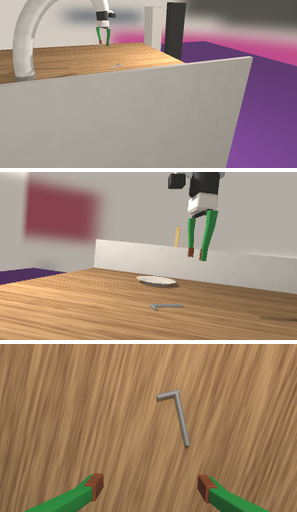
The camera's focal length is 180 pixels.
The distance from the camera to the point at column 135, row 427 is 0.271 m.
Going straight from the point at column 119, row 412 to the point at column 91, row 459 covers 0.083 m.
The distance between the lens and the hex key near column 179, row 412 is 0.263 m.
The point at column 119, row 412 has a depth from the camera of 0.268 m.
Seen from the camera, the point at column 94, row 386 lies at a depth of 0.264 m.
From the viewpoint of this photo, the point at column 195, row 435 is 0.273 m away.
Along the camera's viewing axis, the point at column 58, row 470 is 0.277 m out.
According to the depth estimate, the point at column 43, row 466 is 0.276 m from the camera.
